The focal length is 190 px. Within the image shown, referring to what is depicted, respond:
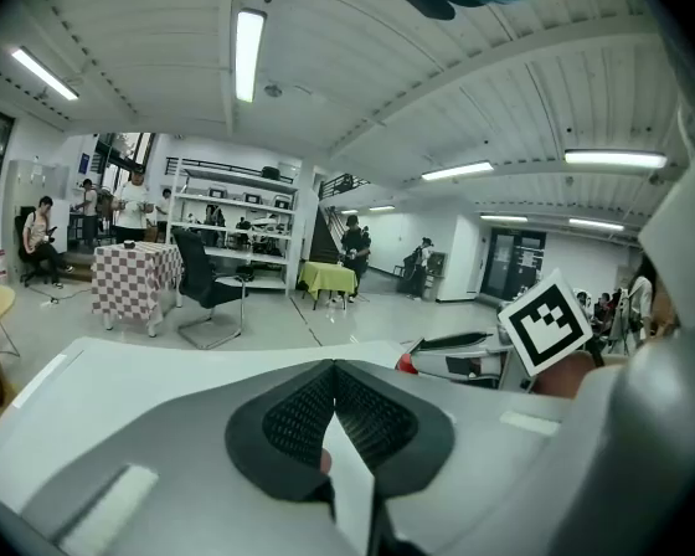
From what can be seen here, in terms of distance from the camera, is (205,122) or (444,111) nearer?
(444,111)

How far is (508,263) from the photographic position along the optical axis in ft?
16.056

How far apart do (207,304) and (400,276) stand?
5.202 meters

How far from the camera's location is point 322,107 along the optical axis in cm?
208.5

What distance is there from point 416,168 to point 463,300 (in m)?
4.243

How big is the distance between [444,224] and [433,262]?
1093mm

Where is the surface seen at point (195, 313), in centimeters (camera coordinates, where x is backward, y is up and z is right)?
(-187.8, -44.1, -183.1)

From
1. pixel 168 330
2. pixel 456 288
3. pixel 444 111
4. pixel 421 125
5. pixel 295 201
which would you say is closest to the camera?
pixel 168 330

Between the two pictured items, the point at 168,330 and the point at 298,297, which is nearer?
the point at 168,330

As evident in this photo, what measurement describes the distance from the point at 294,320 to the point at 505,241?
644.9 centimetres

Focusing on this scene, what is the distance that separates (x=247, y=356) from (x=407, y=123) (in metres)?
3.171

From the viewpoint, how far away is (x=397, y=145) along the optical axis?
2830mm

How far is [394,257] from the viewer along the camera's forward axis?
5962 mm

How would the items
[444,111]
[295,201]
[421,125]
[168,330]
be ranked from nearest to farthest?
1. [168,330]
2. [444,111]
3. [421,125]
4. [295,201]

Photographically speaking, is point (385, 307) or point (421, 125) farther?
point (385, 307)

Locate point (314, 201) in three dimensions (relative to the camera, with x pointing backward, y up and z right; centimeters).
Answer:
(-567.7, 243.3, -103.2)

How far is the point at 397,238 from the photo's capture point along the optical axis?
5.846 meters

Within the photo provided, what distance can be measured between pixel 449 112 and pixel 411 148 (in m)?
1.128

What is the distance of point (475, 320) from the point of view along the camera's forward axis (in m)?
3.868

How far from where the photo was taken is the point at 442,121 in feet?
6.304

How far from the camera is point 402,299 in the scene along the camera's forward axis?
15.419 ft

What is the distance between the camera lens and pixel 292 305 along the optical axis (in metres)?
2.908

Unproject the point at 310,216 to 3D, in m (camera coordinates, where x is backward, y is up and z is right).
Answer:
(-5.701, 1.942, -1.146)
